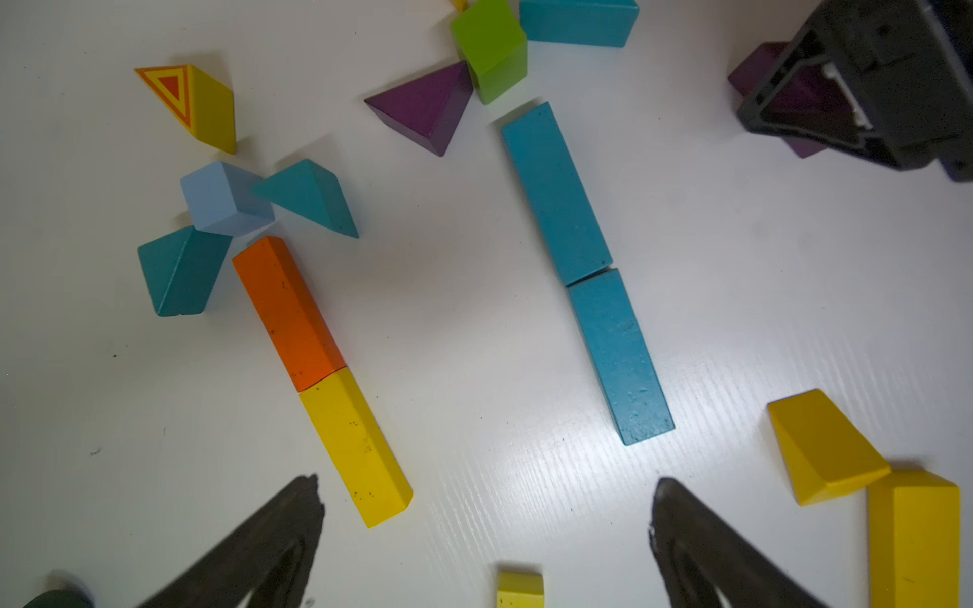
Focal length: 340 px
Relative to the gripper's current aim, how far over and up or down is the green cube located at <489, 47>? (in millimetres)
right by 2 millimeters; up by 118 millimeters

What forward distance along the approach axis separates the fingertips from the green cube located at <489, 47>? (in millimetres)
approximately 143 millimeters

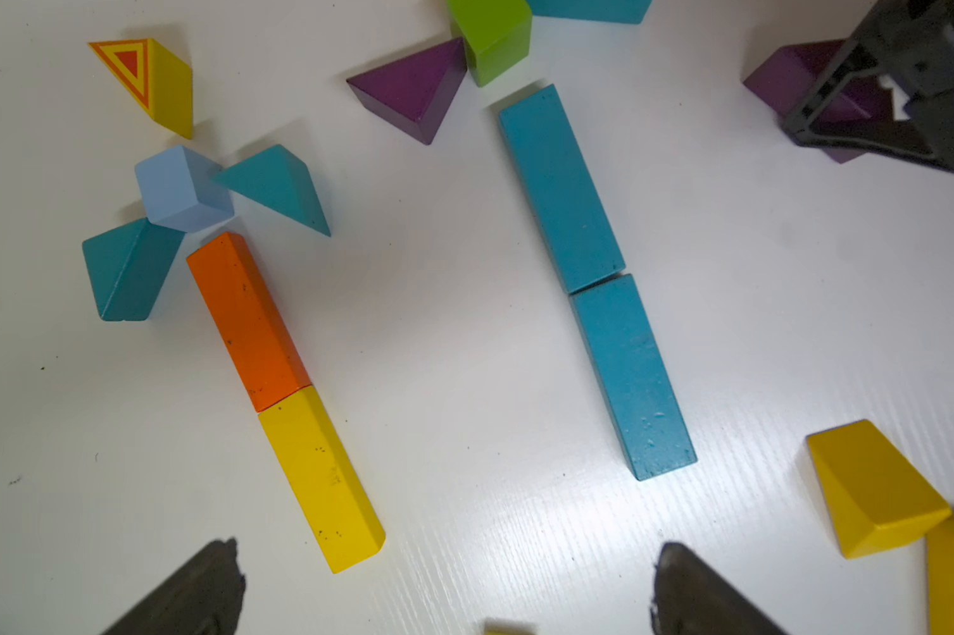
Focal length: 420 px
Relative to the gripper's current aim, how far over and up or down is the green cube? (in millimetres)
right by 19 millimeters; up by 117 millimeters

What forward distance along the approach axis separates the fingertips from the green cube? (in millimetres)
approximately 164 millimeters

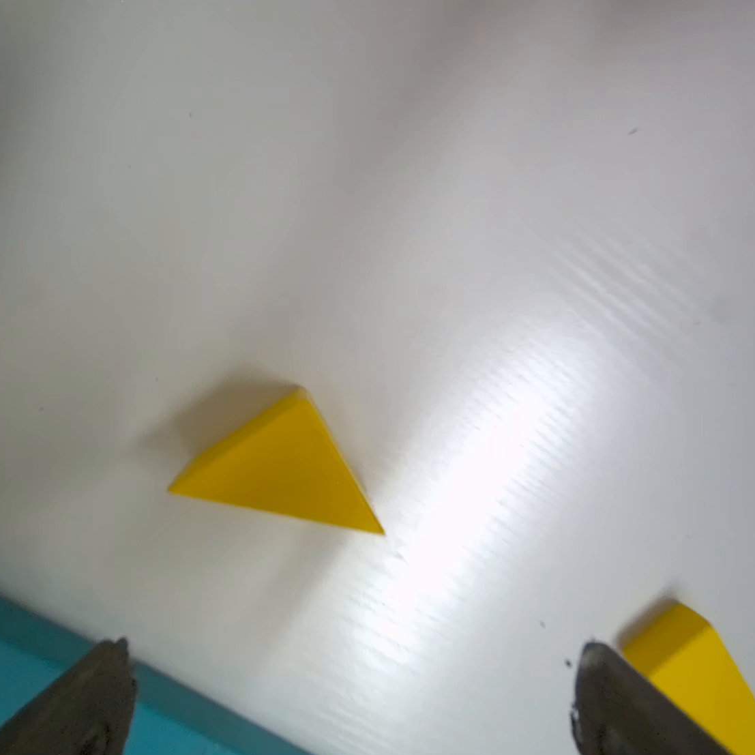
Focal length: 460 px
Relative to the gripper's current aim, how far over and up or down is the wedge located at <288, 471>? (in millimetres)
left by 19 millimeters; up by 12 millimeters

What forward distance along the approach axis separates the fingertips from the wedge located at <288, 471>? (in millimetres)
approximately 49 millimeters

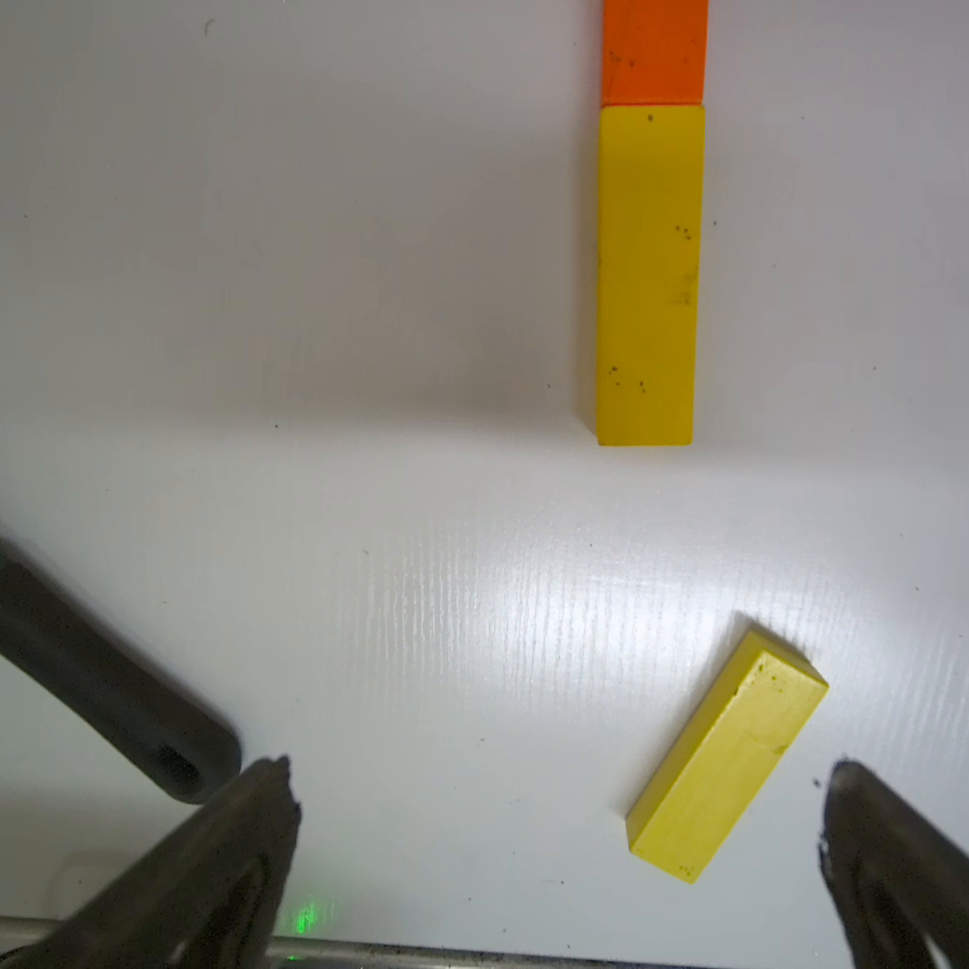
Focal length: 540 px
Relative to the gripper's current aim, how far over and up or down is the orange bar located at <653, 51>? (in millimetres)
right by 26 millimeters; up by 120 millimeters

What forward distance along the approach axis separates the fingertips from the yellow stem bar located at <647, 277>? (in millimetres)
approximately 106 millimeters

